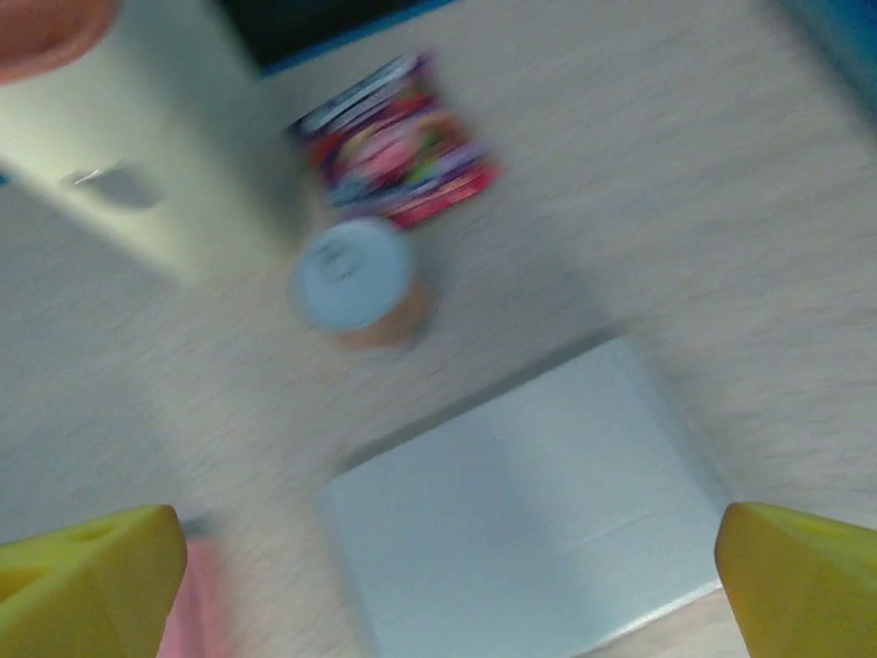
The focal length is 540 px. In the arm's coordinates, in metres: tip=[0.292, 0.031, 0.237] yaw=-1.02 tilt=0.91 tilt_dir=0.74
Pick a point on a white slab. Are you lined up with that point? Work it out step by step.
White slab: at (546, 521)
Spot straight below the gripper: (541, 562)
Offset right in the picture: about 0.003 m
Offset up in the picture: about 0.019 m
Picture right, in the arm's axes = (cos(yaw), sin(yaw)) = (cos(-1.02), sin(-1.02)) = (0.523, -0.852)
Picture up, in the arm's axes = (-sin(yaw), cos(yaw)) = (0.852, 0.523)
Move = offset right * picture right + offset up * picture up = 0.003 * (0.523, -0.852) + 0.019 * (0.852, 0.523) = (0.018, 0.007) m
Target = tip + move = (0.292, 0.031) + (0.018, 0.007) = (0.310, 0.038) m
Length of the move = sqrt(0.018^2 + 0.007^2) = 0.019 m
Lined up (within 0.02 m)? 0.019 < 0.02, so yes
